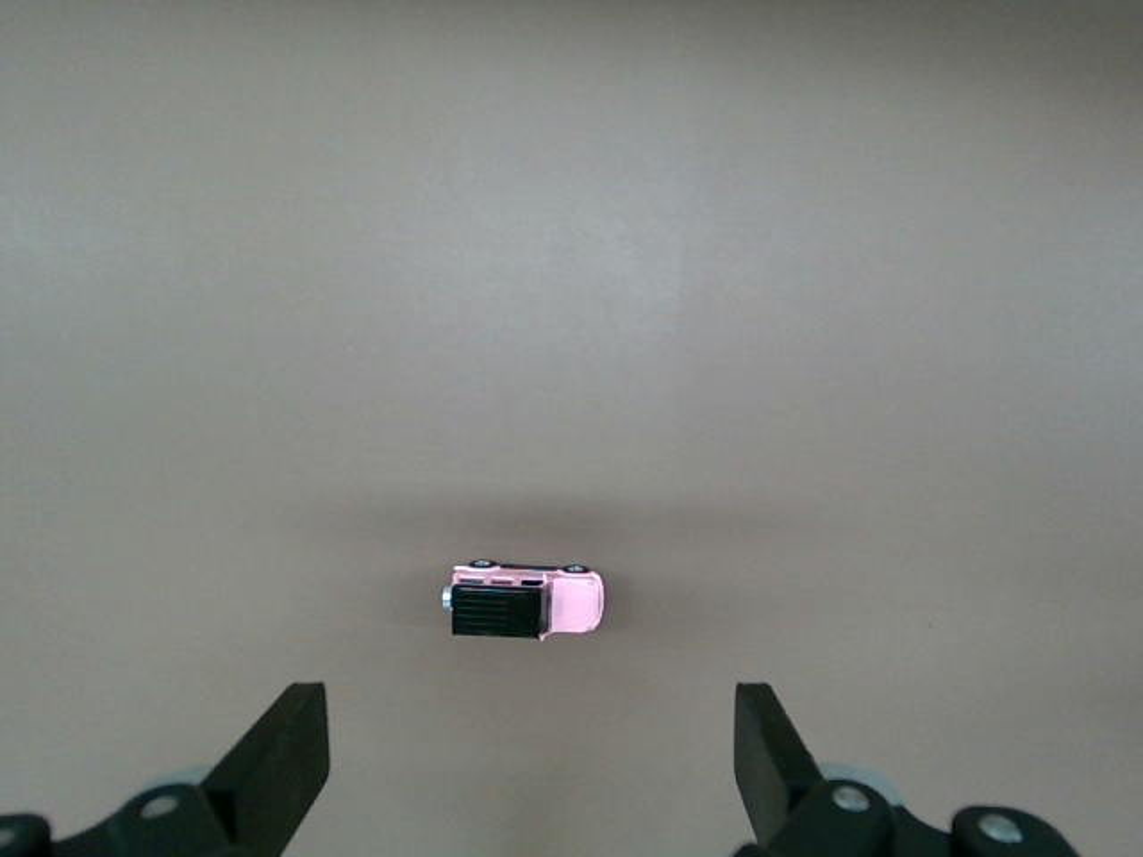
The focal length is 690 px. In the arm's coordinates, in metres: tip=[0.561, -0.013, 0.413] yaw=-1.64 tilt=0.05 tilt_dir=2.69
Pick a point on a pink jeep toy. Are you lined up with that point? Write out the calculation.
Pink jeep toy: at (497, 599)
Spot straight below the gripper: (574, 441)
Error right in the picture ≈ -0.064 m
Error up in the picture ≈ -0.118 m
Picture right, in the arm's axes = (cos(yaw), sin(yaw)) = (cos(-1.64), sin(-1.64)) = (-0.069, -0.998)
Picture up, in the arm's axes = (-sin(yaw), cos(yaw)) = (0.998, -0.069)
Move = error right × picture right + error up × picture up = -0.064 × (-0.069, -0.998) + (-0.118) × (0.998, -0.069) = (-0.113, 0.072) m
Target = tip + move = (0.561, -0.013) + (-0.113, 0.072) = (0.448, 0.059) m
Length of the move = √((-0.113)² + 0.072²) = 0.134 m
Lined up (within 0.02 m)? 0.134 ≥ 0.02, so no
